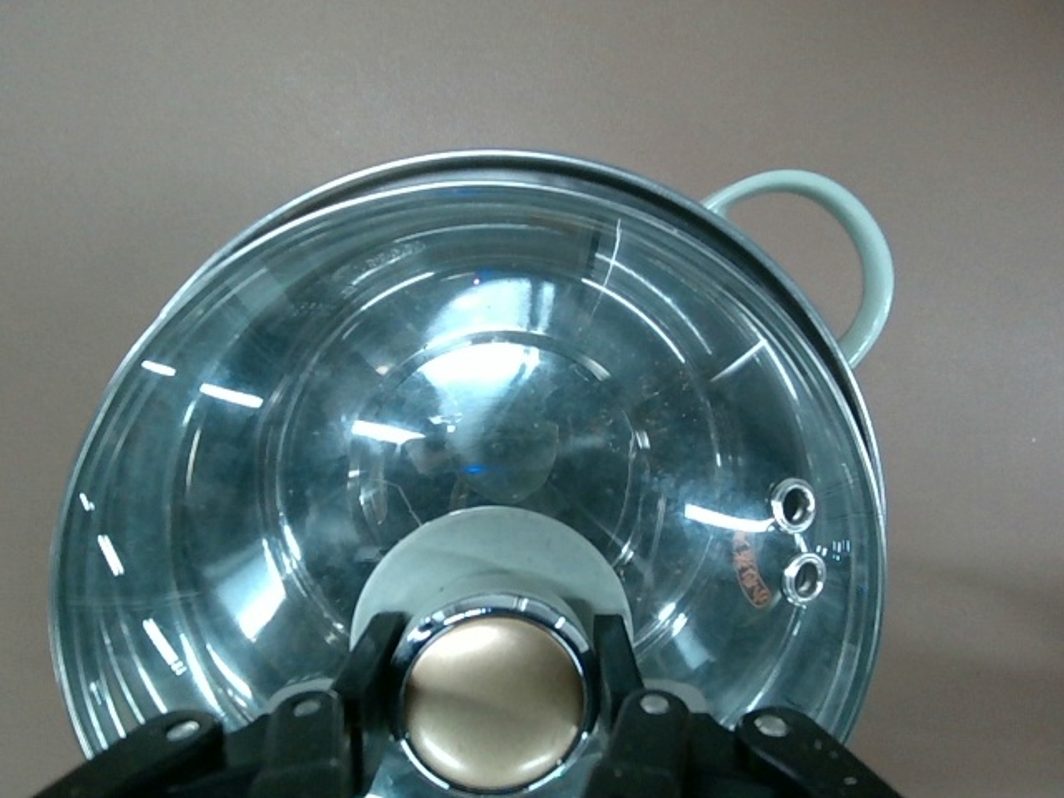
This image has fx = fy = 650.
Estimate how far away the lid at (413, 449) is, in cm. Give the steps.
Physical size ≈ 21.6 cm
Endpoints: (80, 456), (871, 440)
Size in pixels = √((871 − 80)² + (456 − 440)²) = 791 px
Depth = focal length × physical size ÷ size in pixels = 650 × 21.6 ÷ 791 = 17.7 cm
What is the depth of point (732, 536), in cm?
19.8
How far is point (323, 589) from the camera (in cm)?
20.1
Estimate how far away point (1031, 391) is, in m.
0.35
